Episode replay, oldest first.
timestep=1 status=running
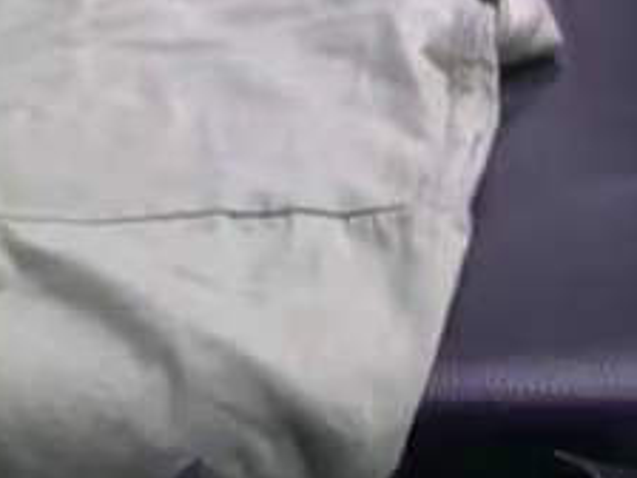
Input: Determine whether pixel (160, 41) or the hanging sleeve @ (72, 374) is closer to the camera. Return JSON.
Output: {"answer": "hanging sleeve @ (72, 374)"}
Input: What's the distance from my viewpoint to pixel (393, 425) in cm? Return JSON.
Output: {"answer_cm": 23.4}
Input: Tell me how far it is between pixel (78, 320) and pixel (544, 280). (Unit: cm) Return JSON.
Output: {"answer_cm": 13.0}
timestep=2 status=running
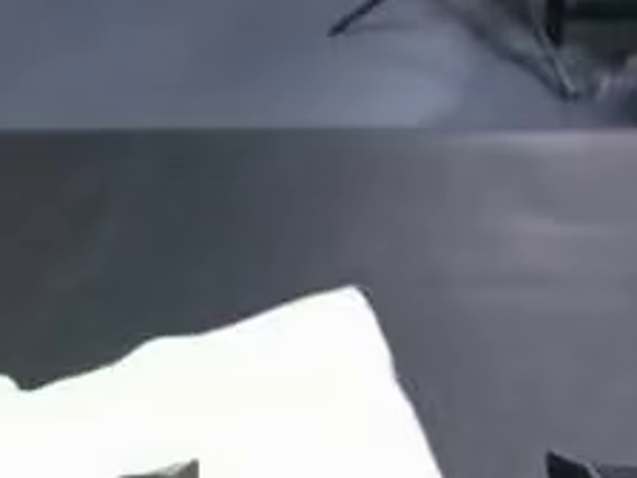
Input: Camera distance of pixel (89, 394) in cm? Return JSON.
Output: {"answer_cm": 26.0}
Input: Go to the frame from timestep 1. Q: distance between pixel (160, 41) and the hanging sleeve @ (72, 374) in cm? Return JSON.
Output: {"answer_cm": 15.9}
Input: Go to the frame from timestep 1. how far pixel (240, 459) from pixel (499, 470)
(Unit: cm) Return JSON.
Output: {"answer_cm": 6.9}
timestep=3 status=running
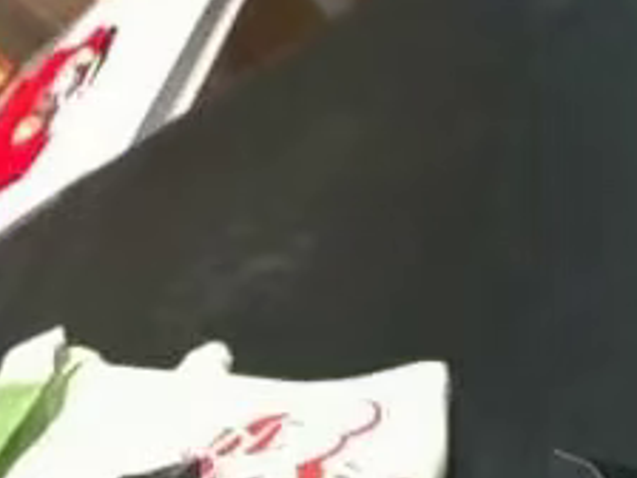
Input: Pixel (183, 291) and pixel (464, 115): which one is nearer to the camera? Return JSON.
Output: {"answer": "pixel (464, 115)"}
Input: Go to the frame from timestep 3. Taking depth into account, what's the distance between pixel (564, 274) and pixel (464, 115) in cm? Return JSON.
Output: {"answer_cm": 12.7}
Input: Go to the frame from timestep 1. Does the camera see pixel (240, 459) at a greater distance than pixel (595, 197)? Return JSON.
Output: {"answer": false}
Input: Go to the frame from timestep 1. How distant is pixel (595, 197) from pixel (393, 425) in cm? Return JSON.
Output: {"answer_cm": 10.6}
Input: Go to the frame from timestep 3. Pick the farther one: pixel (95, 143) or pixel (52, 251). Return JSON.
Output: {"answer": "pixel (95, 143)"}
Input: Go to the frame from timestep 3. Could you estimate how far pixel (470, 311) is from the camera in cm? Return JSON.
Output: {"answer_cm": 31.3}
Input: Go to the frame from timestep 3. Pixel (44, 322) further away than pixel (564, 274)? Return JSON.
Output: {"answer": true}
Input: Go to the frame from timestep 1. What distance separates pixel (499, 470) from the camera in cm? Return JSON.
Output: {"answer_cm": 24.3}
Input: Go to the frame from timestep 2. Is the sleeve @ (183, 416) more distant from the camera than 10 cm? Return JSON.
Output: {"answer": true}
